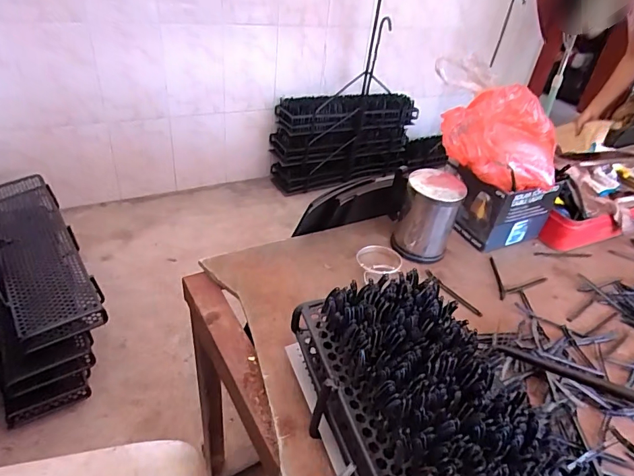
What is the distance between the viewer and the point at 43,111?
1267 mm

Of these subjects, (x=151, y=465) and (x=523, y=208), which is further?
(x=523, y=208)

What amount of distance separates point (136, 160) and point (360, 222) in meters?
1.076

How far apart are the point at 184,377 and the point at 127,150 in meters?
0.822

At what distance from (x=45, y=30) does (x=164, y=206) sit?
61.4 centimetres

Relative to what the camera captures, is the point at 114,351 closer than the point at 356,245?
No

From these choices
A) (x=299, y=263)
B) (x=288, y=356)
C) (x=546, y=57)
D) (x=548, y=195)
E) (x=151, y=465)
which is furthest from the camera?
(x=546, y=57)

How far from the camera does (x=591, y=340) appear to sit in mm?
542

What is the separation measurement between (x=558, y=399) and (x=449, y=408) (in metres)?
0.233

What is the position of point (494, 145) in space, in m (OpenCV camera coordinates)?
(0.262, -0.136, 0.634)

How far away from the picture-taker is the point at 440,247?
2.039 ft

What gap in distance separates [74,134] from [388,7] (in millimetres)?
1152

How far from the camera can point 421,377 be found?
1.058 ft

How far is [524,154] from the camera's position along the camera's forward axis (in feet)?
2.072

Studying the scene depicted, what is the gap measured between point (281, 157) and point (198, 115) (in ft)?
1.145

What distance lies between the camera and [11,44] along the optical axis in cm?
109.6

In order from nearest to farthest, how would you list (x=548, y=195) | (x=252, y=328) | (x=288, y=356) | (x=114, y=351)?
(x=288, y=356) < (x=252, y=328) < (x=548, y=195) < (x=114, y=351)

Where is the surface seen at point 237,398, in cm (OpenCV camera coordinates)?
(-8.3, 16.9, 45.3)

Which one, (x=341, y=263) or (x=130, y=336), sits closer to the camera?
(x=341, y=263)

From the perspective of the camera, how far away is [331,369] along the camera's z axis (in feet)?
1.180

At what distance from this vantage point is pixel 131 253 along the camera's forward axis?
4.400 ft

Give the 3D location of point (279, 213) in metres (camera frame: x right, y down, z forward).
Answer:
(-0.148, -0.097, 1.699)

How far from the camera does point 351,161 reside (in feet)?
5.813
